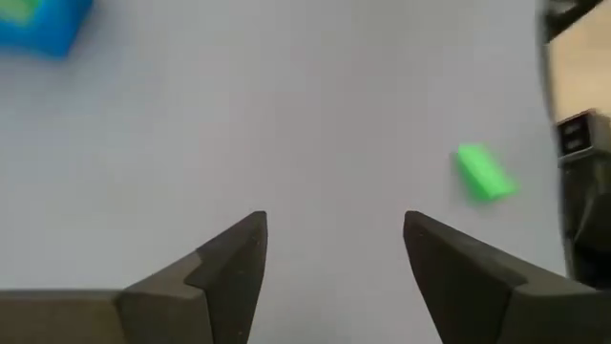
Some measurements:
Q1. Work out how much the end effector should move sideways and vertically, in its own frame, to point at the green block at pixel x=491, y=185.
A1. 164 millimeters to the right, 54 millimeters down

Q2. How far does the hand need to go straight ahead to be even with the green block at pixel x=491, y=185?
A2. 176 millimeters

